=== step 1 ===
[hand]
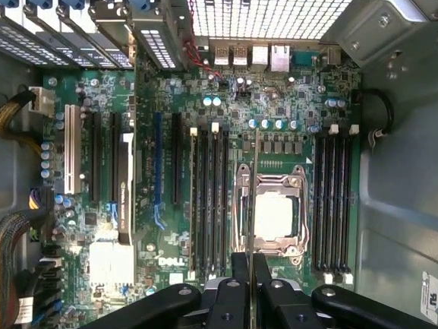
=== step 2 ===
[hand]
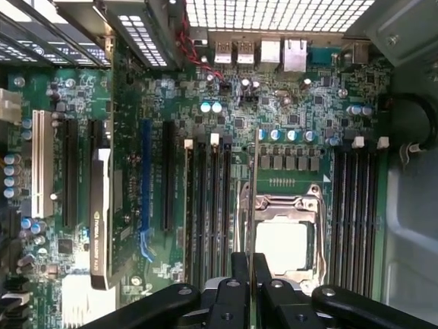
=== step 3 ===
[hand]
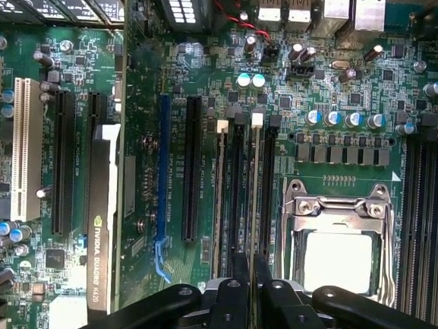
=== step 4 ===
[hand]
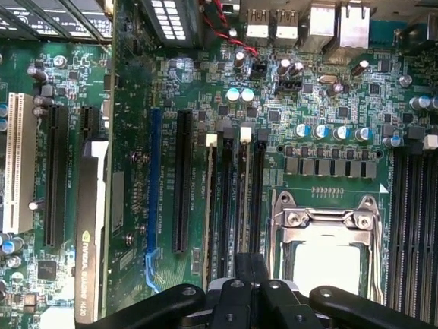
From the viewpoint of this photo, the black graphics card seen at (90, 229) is 5 inches away.
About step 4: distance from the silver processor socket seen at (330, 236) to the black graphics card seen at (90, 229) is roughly 6 inches
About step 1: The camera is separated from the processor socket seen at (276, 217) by 12 inches.
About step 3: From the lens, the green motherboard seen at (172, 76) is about 8 inches away.
